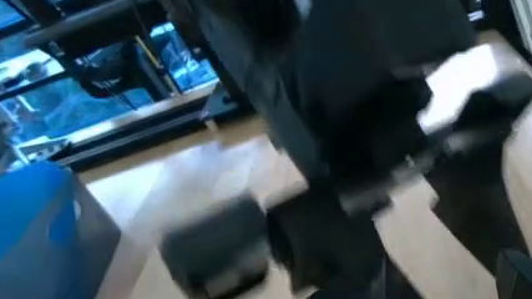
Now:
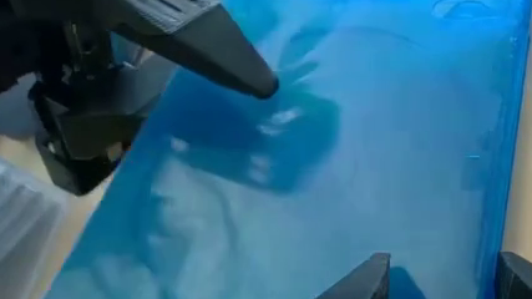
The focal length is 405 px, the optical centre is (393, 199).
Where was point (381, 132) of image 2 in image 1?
out of view
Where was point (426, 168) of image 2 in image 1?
out of view
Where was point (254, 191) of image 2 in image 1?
out of view
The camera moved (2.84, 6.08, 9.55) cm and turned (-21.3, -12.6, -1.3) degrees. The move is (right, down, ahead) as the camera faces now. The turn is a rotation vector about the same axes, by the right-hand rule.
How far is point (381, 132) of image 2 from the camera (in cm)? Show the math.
Match in image 1: out of view, so can't triangulate
Estimated depth: about 14.8 cm
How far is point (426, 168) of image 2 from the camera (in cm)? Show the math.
Match in image 1: out of view, so can't triangulate
Estimated depth: about 13.7 cm
